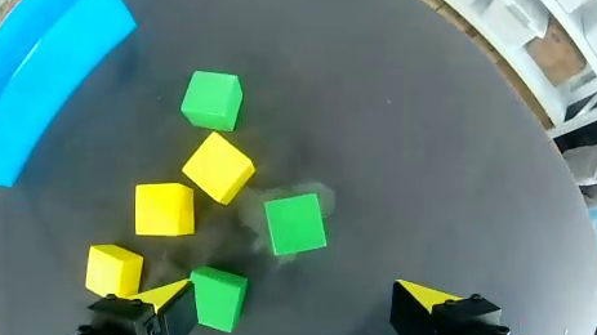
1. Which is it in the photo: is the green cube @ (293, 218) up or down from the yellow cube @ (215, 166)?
down
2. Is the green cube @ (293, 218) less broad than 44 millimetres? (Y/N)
Y
